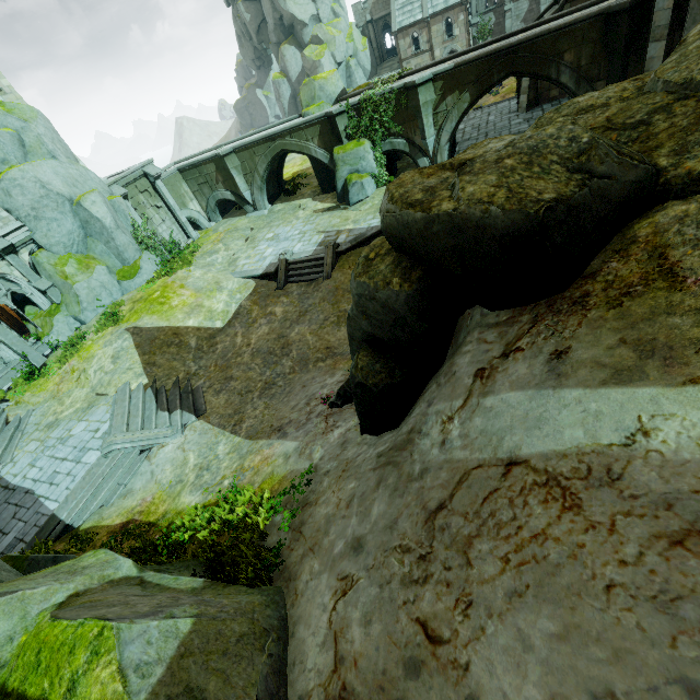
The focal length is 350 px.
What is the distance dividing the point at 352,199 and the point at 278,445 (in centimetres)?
1757

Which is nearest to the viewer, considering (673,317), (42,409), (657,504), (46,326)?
(657,504)

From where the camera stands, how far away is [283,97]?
5053 centimetres

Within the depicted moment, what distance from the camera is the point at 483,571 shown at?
2.98 meters

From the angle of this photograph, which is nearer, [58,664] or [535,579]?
[535,579]

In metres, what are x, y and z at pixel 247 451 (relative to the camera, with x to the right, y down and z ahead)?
(-3.27, 3.23, 11.18)

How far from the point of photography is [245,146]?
24938mm

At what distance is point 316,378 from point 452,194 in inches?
398

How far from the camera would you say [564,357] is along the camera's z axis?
3.53m

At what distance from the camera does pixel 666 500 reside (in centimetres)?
235

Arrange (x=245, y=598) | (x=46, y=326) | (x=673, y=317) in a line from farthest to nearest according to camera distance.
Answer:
1. (x=46, y=326)
2. (x=245, y=598)
3. (x=673, y=317)

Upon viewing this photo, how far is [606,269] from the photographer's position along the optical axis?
149 inches

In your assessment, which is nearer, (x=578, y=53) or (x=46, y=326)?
(x=578, y=53)

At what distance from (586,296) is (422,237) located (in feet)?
6.51

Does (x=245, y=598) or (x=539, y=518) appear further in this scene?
(x=245, y=598)

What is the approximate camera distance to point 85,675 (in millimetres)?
3162

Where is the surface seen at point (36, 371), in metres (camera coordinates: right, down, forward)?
(-16.49, 1.12, 18.42)

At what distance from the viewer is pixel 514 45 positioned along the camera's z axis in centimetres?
1727

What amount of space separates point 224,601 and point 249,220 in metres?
28.0

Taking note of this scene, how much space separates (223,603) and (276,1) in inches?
2437

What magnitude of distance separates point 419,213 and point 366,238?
1496 cm

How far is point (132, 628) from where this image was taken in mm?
3555

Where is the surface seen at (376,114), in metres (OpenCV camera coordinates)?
(1.61, -14.18, 21.06)
